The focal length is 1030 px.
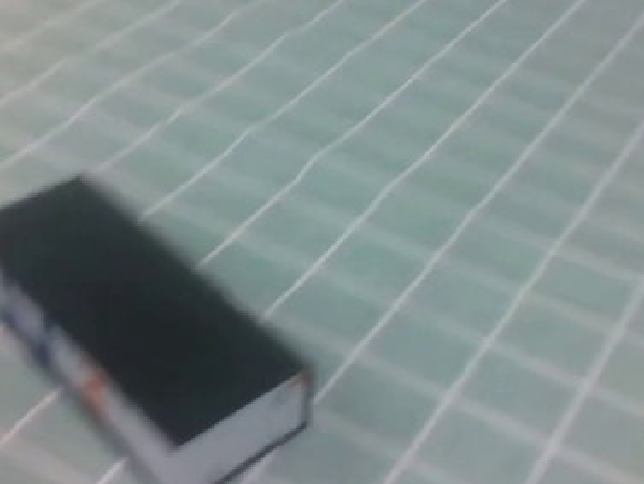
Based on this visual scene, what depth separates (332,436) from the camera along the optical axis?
46.0 cm

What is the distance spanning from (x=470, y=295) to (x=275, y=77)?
0.248 metres

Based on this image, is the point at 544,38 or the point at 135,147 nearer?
the point at 135,147

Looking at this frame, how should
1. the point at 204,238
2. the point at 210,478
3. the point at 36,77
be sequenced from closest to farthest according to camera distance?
1. the point at 210,478
2. the point at 204,238
3. the point at 36,77

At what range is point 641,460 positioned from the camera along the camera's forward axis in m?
0.454

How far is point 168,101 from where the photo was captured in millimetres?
682

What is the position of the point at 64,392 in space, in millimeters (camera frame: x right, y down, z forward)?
(-115, 67, 468)

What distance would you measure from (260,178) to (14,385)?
201 millimetres

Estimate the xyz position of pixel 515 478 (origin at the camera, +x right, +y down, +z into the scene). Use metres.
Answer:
(0.083, 0.101, 0.445)

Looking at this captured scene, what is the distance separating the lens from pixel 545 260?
1.840 ft

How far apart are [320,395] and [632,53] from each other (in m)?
0.410

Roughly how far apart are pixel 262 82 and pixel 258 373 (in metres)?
0.326

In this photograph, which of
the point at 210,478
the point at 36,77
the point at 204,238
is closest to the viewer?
the point at 210,478

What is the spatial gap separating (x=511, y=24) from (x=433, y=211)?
252 mm

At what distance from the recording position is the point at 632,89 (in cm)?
70.9

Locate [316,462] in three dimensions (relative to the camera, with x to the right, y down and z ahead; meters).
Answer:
(-0.002, 0.095, 0.449)

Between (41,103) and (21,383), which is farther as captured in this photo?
(41,103)

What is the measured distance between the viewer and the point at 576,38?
765 mm

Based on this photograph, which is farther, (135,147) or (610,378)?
(135,147)

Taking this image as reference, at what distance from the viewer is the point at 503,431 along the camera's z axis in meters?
0.466

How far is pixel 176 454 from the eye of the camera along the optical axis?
39.5 cm

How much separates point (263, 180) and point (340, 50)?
0.559ft

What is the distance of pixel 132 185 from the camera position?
607mm
